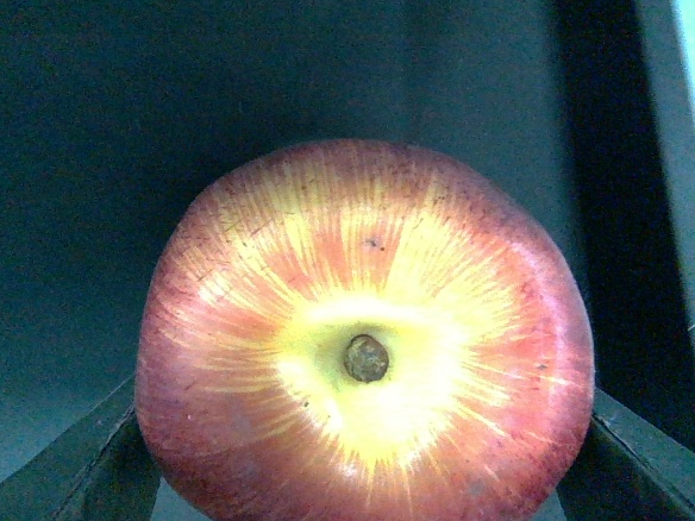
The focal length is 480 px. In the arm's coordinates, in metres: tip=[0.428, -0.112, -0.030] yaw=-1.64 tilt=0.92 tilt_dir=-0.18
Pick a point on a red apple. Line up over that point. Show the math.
Red apple: at (364, 350)
Spot straight below the gripper: (351, 369)
Offset right in the picture ≈ -0.006 m, after correcting for the viewing angle (in raw pixels, the point is right of the landing spot)
Offset up in the picture ≈ -0.003 m
Picture right, in the arm's axes = (cos(yaw), sin(yaw)) = (cos(-1.64), sin(-1.64)) = (-0.069, -0.998)
Picture up, in the arm's axes = (-sin(yaw), cos(yaw)) = (0.998, -0.069)
Move = offset right × picture right + offset up × picture up = -0.006 × (-0.069, -0.998) + (-0.003) × (0.998, -0.069) = (-0.003, 0.006) m
Target = tip + move = (0.428, -0.112) + (-0.003, 0.006) = (0.425, -0.106) m
Length of the move = √((-0.003)² + 0.006²) = 0.007 m
Lined up before the move (within 0.02 m)? 0.007 < 0.02, so yes
